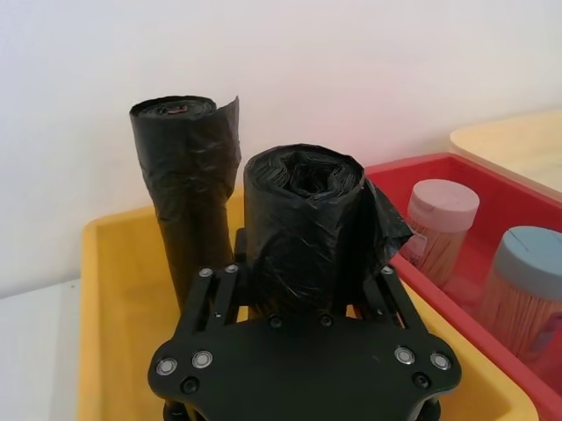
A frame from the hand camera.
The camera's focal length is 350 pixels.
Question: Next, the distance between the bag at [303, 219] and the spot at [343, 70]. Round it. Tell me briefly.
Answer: approx 0.27m

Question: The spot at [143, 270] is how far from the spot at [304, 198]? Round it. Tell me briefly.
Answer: Around 0.24m, point to point.

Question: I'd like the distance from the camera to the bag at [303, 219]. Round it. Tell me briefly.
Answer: Roughly 0.11m from the viewpoint.

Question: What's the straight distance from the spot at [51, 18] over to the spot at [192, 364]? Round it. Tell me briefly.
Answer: Around 0.23m.

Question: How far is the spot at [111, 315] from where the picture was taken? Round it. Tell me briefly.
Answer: The camera is 0.23m from the spot at [111, 315].

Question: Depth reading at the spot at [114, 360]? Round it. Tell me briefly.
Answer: Somewhere near 0.20m.

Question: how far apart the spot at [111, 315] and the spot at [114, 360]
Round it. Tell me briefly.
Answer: It comes to 0.04m.

